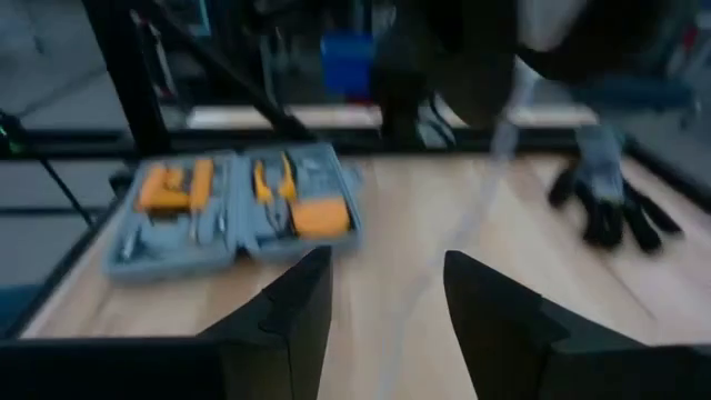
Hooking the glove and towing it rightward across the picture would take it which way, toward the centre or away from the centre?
away from the centre
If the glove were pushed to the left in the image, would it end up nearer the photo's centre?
yes
